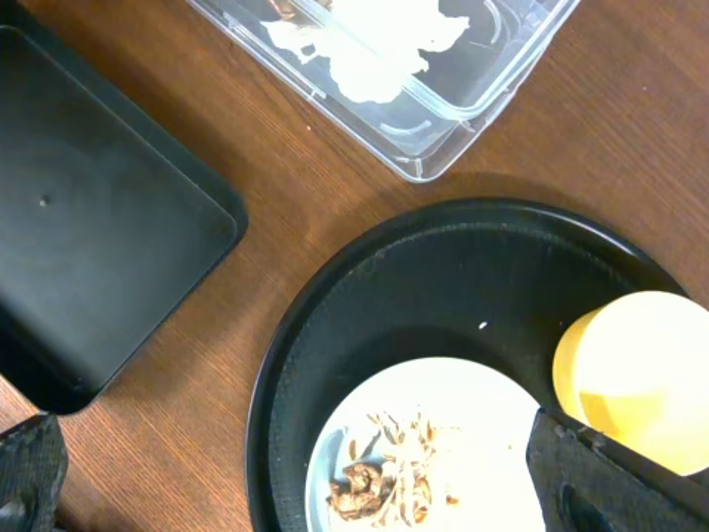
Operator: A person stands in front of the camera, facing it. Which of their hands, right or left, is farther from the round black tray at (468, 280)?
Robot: Right
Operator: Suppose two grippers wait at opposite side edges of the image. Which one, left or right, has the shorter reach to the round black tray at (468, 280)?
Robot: Right
